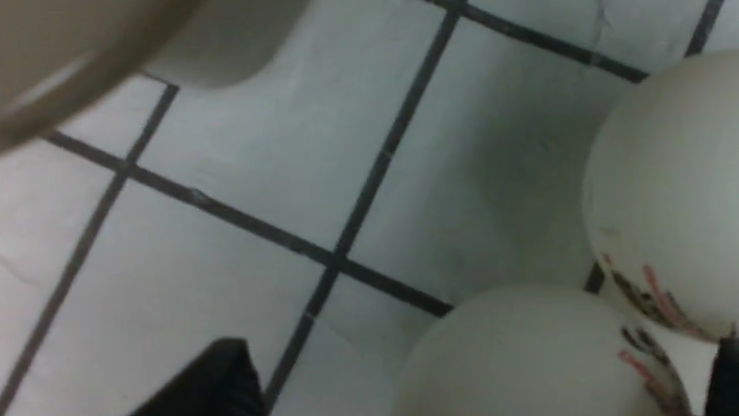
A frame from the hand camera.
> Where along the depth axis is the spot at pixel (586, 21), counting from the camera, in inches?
Approximately 6.1 inches.
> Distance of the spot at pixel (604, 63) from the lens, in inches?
Approximately 6.0 inches.
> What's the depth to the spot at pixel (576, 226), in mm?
Approximately 148 millimeters.
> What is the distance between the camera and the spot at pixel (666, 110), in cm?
Approximately 12.0 centimeters.
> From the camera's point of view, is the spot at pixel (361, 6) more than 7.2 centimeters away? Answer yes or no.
Yes.
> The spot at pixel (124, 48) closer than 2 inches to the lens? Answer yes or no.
No.
